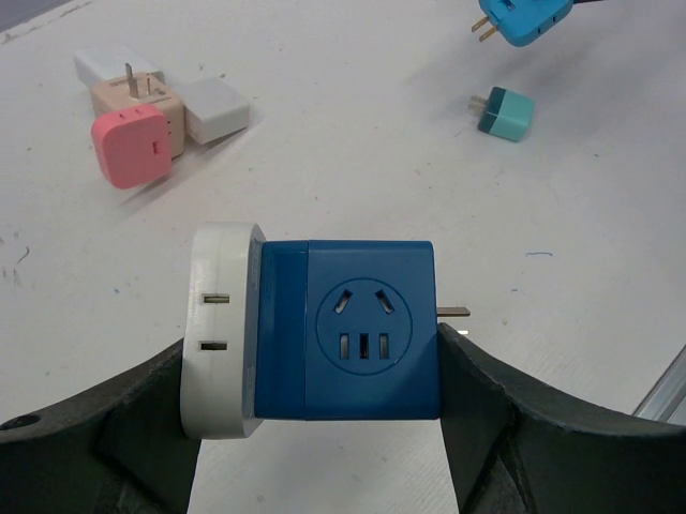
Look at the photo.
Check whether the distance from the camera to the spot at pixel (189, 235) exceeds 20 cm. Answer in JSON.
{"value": true}

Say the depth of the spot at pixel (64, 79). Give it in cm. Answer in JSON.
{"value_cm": 43.2}

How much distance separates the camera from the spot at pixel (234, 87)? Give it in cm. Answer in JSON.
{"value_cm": 43.6}

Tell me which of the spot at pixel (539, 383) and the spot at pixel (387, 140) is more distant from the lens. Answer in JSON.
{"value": "spot at pixel (387, 140)"}

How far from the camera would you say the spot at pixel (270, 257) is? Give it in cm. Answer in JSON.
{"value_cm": 13.6}

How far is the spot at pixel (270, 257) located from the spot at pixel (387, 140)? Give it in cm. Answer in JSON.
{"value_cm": 31.0}

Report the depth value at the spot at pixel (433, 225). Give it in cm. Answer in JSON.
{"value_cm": 38.0}

